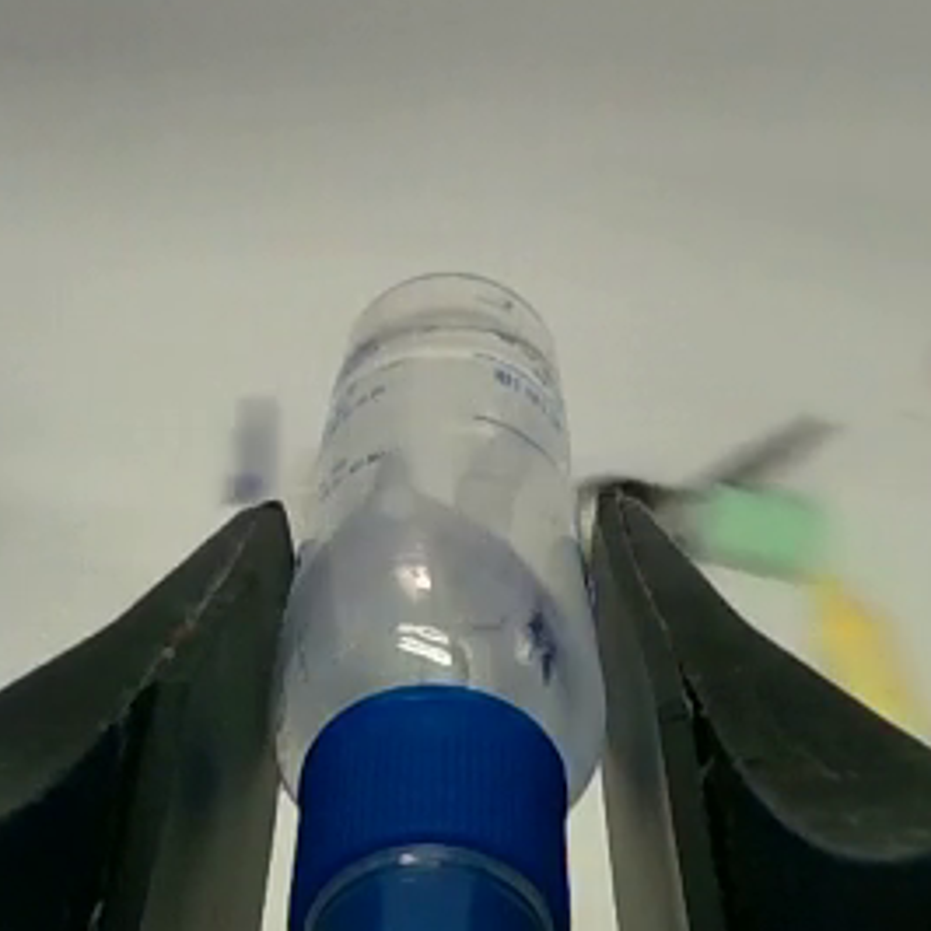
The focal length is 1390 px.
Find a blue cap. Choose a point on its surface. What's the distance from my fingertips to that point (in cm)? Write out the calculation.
Where the fingertips would meet: pixel (445, 532), depth ≈ 14.9 cm
Blue cap: pixel (421, 764), depth ≈ 11.0 cm
Forward = object depth − fingertip depth = 11.0 − 14.9 = -3.9 cm
Right of the fingertips ≈ -0.1 cm
Down from the fingertips ≈ 1.4 cm
Straight-line distance = √(forward² + right² + down²) = √((-3.9)² + (-0.1)² + 1.4²) = 4.1 cm
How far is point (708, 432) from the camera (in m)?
0.507
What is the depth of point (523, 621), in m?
0.127
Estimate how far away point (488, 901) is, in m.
0.101
